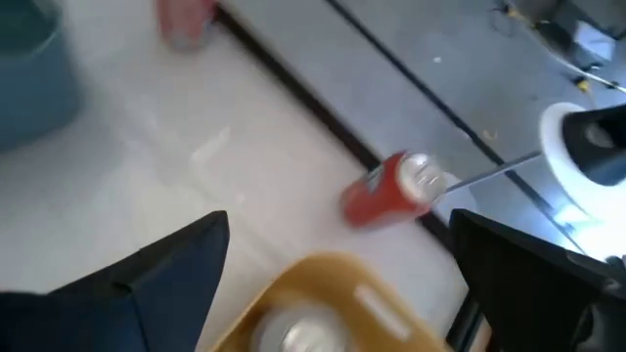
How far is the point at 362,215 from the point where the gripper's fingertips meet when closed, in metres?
0.248

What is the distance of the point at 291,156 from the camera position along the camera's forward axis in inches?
16.02

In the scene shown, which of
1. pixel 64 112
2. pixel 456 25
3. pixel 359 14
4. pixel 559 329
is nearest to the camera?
pixel 559 329

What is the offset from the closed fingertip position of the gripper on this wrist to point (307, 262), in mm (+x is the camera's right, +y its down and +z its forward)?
(-14, 49, 142)

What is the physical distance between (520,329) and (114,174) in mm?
363

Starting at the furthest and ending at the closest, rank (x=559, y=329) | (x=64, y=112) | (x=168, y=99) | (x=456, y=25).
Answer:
(x=456, y=25) → (x=168, y=99) → (x=64, y=112) → (x=559, y=329)

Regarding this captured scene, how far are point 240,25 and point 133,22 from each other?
0.133 m

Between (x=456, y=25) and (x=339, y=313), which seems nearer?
(x=339, y=313)

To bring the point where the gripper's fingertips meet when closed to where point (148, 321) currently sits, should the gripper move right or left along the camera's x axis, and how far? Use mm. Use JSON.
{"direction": "left", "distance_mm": 44}

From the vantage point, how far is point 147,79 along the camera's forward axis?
1.236 feet

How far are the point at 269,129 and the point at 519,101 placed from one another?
2.412 meters

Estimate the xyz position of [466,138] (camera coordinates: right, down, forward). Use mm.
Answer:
(920, -233, 1895)

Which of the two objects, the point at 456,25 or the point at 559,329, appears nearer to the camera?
the point at 559,329

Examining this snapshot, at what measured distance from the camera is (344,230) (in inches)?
15.61

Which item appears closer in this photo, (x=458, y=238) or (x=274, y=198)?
(x=458, y=238)

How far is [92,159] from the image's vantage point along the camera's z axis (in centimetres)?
32.7

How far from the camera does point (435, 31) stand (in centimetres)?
216.3

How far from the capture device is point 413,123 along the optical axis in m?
1.781

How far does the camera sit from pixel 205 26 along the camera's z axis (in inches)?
15.30

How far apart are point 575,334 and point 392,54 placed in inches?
81.38

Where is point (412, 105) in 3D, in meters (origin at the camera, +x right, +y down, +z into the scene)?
(0.575, -0.416, 1.827)

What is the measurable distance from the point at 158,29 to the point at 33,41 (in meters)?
0.178

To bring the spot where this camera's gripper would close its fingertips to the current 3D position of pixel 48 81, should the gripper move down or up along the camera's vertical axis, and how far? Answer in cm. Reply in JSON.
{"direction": "up", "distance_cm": 9.6}

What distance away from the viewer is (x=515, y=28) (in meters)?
2.554

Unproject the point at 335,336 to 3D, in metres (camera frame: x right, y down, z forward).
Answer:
(0.016, 0.113, 0.225)

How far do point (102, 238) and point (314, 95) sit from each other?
300 mm

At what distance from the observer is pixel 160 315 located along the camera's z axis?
0.068 m
